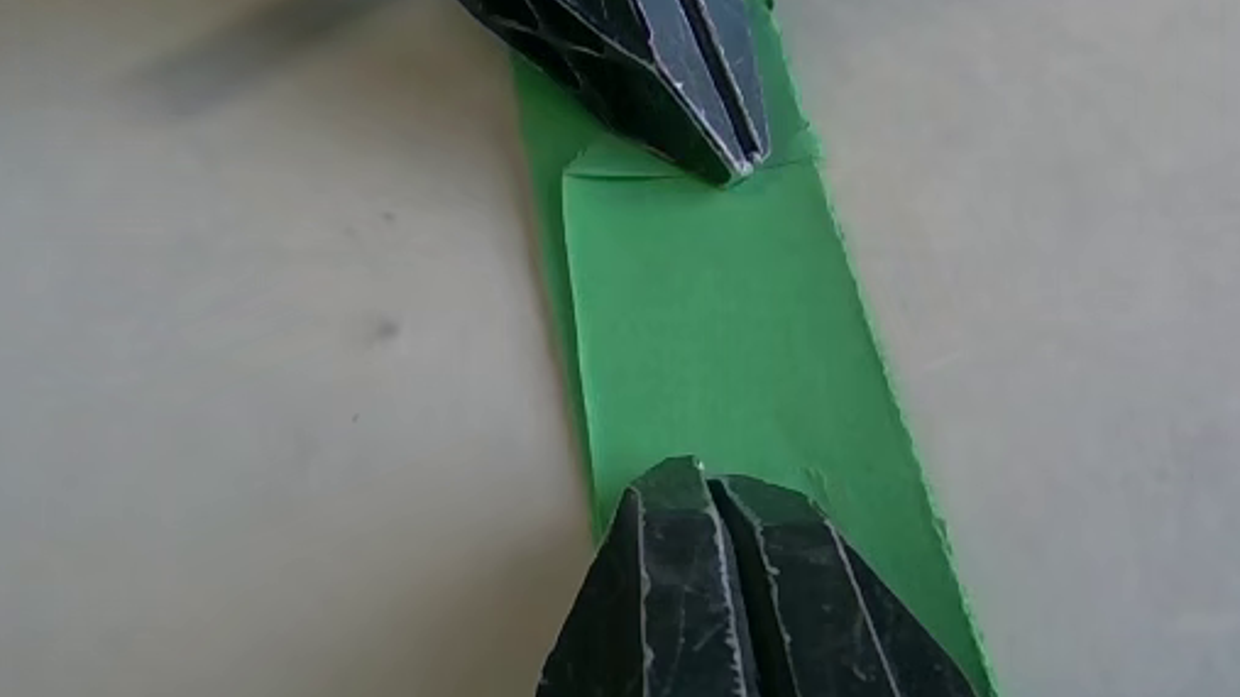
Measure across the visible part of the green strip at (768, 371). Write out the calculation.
True size ≈ 3.6 cm
Endpoints: (580, 433), (873, 338)
Size in pixels = √((873 − 580)² + (433 − 338)²) = 308 px
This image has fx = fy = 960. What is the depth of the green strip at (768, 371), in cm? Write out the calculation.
Depth = focal length × true size ÷ size in pixels = 960 × 3.6 ÷ 308 = 11.2 cm
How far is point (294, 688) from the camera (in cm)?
9.6
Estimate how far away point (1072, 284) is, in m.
0.12
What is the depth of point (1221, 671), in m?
0.09
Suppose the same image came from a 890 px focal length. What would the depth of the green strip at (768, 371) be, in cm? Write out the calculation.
Depth = focal length × true size ÷ size in pixels = 890 × 3.6 ÷ 308 = 10.4 cm
